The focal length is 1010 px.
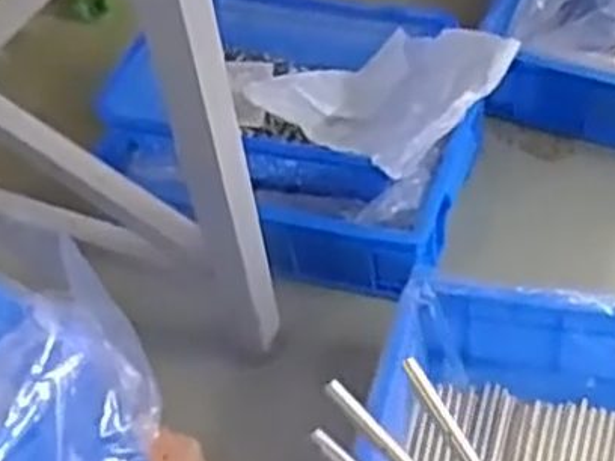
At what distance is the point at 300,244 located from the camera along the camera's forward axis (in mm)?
1143

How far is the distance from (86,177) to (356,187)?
28.2 cm

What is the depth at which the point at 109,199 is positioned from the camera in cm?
102.2

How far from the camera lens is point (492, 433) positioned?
0.955 metres

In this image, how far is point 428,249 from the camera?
111.1 cm

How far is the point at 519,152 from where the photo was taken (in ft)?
4.351

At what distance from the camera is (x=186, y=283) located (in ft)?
3.596

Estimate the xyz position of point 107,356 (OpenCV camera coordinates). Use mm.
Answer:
(-129, 83, 672)

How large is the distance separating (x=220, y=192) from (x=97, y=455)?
31.0 centimetres

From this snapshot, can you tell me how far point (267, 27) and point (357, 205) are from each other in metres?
0.279

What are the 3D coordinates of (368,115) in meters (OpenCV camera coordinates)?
(0.069, -0.127, 1.130)

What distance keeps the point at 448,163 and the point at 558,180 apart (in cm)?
23.2

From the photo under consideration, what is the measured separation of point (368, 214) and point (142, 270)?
248 millimetres

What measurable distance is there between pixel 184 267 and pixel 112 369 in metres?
0.417

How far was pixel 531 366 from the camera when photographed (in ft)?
3.352

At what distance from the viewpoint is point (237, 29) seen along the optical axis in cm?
127.0

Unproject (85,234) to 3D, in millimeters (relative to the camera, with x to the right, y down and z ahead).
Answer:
(-226, 5, 1069)

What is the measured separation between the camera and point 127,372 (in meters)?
0.680
